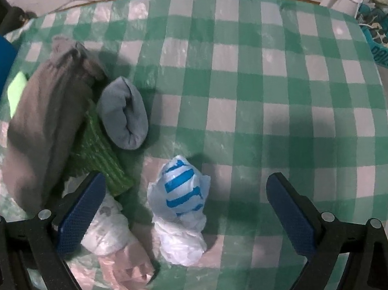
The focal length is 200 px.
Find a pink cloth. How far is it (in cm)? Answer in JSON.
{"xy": [129, 267], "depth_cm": 12.8}
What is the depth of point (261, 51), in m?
0.213
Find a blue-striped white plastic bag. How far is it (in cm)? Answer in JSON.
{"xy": [181, 197], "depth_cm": 13.6}
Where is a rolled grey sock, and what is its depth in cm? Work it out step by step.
Location: (125, 113)
Endpoints: (110, 82), (137, 148)
Span in the image = sqrt((137 - 110)^2 + (148 - 82)^2) = 71 px
Actual span: about 6.6 cm
Distance from the camera = focal length * actual span / span in the image = 200 * 6.6 / 71 = 18.6 cm
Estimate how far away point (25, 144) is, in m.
0.164
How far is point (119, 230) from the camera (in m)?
0.136
